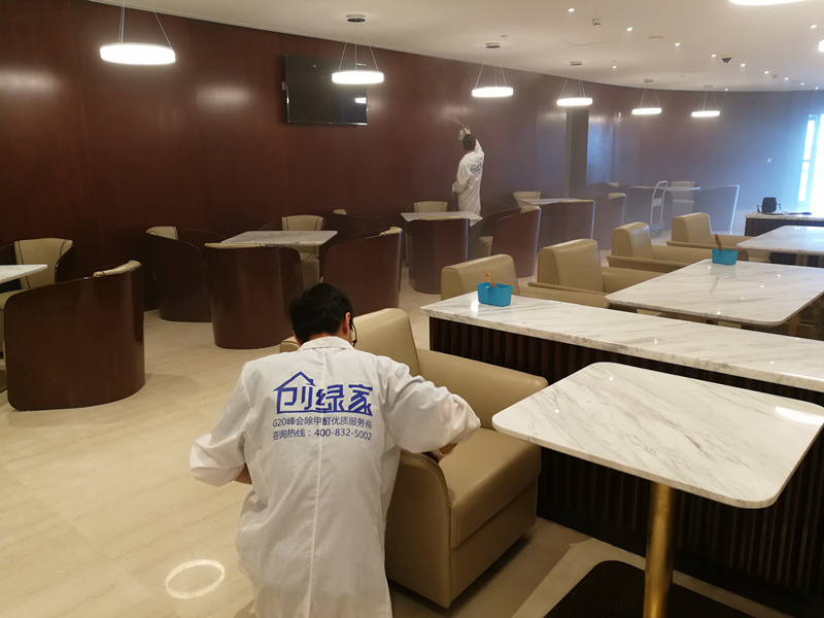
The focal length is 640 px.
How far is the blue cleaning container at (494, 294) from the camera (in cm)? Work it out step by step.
Edge pixels: (476, 291), (511, 296)
Physical span ≈ 16.2 cm
Span in the image = √((511 - 476)² + (296 - 291)²) = 35 px
Depth = focal length · physical span / span in the image = 640 · 16.2 / 35 = 296.2 cm
